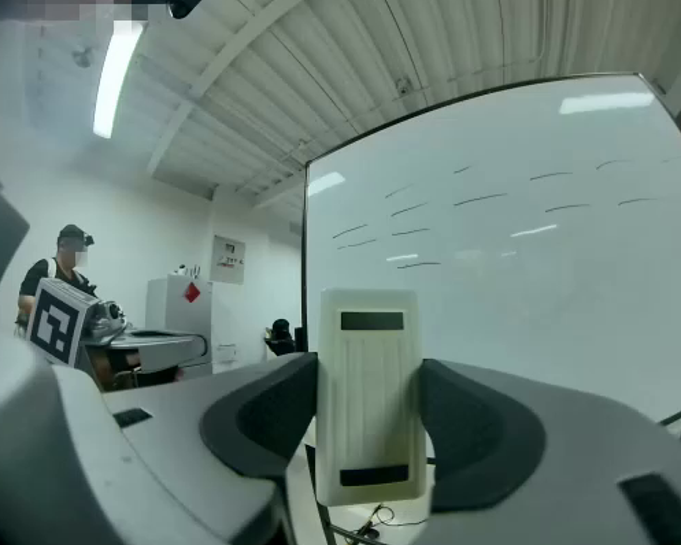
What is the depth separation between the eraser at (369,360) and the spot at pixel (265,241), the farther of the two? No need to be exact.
Approximately 300 centimeters.
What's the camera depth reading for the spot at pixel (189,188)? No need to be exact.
Approximately 232 centimeters.
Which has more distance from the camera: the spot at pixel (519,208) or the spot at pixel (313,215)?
The spot at pixel (313,215) is more distant.
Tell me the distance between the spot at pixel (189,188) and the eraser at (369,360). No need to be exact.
Best guess: 318 centimeters.
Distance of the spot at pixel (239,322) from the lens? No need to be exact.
Estimated at 262 centimeters.
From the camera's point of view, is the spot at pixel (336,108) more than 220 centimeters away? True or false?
false
